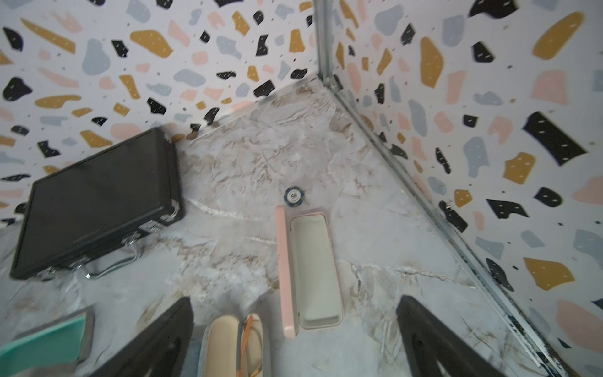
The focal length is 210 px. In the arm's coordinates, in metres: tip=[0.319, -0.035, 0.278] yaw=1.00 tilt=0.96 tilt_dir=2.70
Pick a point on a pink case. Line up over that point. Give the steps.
Pink case: pixel (310, 270)
Going straight down, the gripper lands at: (329, 308)
Error right in the image ~ -0.029 m
Error up in the image ~ 0.051 m
Image right, in the arm's axes = (cos(yaw), sin(yaw)) = (cos(1.00), sin(1.00)) = (0.540, 0.841)
Image up, in the arm's axes = (-sin(yaw), cos(yaw)) = (-0.841, 0.540)
Move = error right * image right + error up * image up = -0.029 * (0.540, 0.841) + 0.051 * (-0.841, 0.540) = (-0.059, 0.003) m
Goal = tip + move = (0.319, -0.035) + (-0.059, 0.003) = (0.260, -0.032) m
Length of the move = sqrt((-0.059)**2 + 0.003**2) = 0.059 m
Lined up before moving (within 0.02 m)? 0.059 >= 0.02, so no
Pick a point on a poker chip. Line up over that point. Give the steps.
Poker chip: pixel (292, 195)
Going straight down, the gripper lands at: (329, 308)
Error right in the image ~ -0.060 m
Error up in the image ~ 0.180 m
Image right, in the arm's axes = (cos(yaw), sin(yaw)) = (cos(1.00), sin(1.00)) = (0.540, 0.841)
Image up, in the arm's axes = (-sin(yaw), cos(yaw)) = (-0.841, 0.540)
Move = error right * image right + error up * image up = -0.060 * (0.540, 0.841) + 0.180 * (-0.841, 0.540) = (-0.184, 0.047) m
Goal = tip + move = (0.319, -0.035) + (-0.184, 0.047) = (0.135, 0.012) m
Length of the move = sqrt((-0.184)**2 + 0.047**2) = 0.190 m
Lined up before moving (within 0.02 m)? 0.190 >= 0.02, so no
